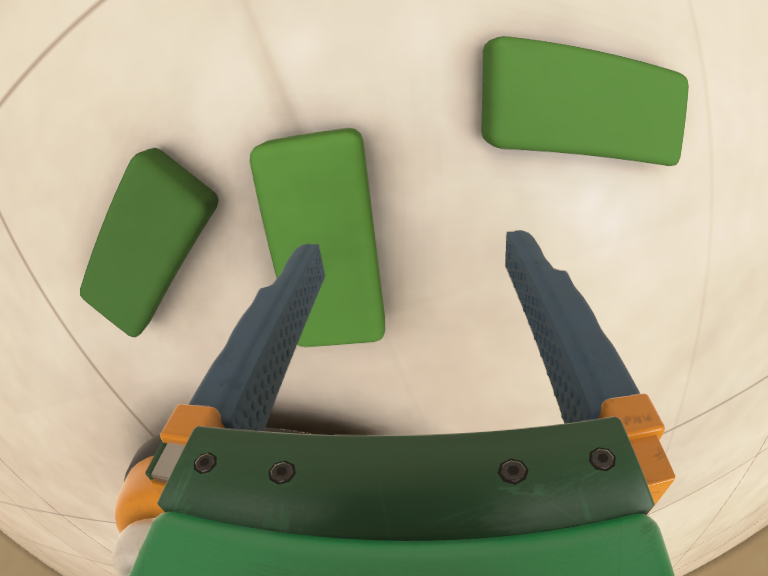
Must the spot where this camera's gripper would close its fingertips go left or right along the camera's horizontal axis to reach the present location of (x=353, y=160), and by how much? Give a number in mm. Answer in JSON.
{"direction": "left", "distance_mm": 29}

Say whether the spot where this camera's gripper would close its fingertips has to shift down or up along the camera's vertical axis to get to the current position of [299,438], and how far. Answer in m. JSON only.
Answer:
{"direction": "down", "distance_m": 0.041}

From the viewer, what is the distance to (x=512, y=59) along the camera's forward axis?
17.0cm

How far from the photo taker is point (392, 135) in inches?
8.73

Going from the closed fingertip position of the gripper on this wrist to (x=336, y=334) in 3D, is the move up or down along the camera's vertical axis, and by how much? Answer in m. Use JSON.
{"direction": "down", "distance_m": 0.046}

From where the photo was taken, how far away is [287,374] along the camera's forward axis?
314 mm

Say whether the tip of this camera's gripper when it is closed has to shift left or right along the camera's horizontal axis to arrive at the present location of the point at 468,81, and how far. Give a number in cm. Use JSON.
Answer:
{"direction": "right", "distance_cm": 3.8}

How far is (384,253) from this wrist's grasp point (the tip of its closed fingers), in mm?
95

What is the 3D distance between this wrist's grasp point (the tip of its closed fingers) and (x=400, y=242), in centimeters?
9.1

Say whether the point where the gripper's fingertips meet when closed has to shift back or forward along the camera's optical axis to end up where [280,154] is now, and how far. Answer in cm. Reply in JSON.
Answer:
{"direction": "forward", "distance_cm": 2.9}

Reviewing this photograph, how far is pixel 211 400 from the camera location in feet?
0.284

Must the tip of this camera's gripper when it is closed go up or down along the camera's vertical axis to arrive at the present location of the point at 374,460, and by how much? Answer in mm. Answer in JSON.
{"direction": "down", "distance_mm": 43}

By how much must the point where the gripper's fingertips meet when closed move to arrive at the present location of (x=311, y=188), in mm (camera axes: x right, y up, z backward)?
(-53, 40, -39)

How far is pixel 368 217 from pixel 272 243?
59 millimetres

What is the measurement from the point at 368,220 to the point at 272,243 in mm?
59

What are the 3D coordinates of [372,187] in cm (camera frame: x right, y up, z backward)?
(-0.7, 6.3, -23.8)

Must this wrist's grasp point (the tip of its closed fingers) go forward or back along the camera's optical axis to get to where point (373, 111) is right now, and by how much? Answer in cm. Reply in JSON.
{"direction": "forward", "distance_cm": 4.7}

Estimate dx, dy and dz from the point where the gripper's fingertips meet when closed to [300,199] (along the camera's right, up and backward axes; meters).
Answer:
(-0.059, 0.035, -0.042)

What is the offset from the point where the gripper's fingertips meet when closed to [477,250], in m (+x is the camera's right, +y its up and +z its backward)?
(0.052, 0.011, -0.093)

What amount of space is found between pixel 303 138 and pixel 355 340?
0.133 m
